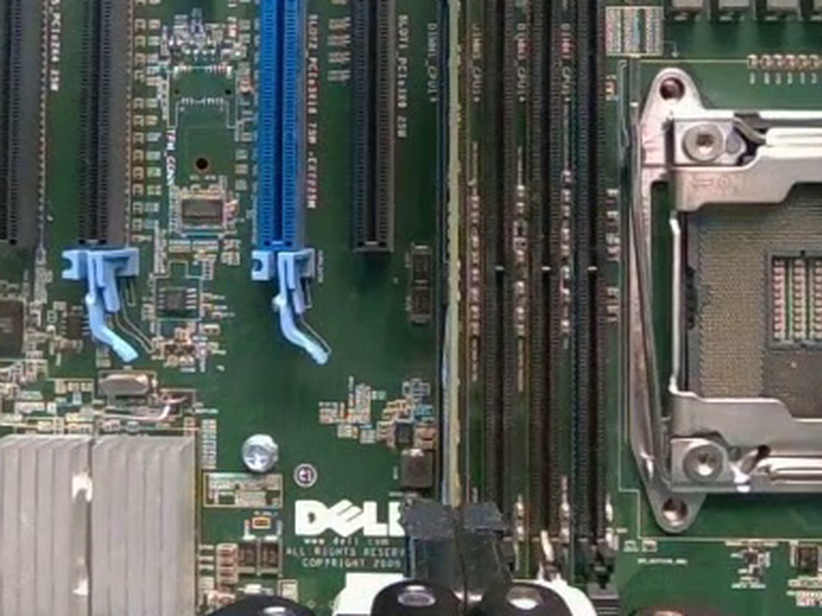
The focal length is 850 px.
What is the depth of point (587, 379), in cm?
18.8
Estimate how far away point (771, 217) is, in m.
0.187
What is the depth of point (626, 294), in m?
0.189
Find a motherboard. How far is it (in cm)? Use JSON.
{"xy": [356, 103], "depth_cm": 18.9}
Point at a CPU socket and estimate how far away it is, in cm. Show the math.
Position in the image: (808, 311)
Edge pixels: (817, 112), (817, 493)
Size in pixels = 493 − 112 = 381 px
Real size ≈ 8.4 cm
Depth = focal length × real size ÷ size in pixels = 850 × 8.4 ÷ 381 = 18.7 cm
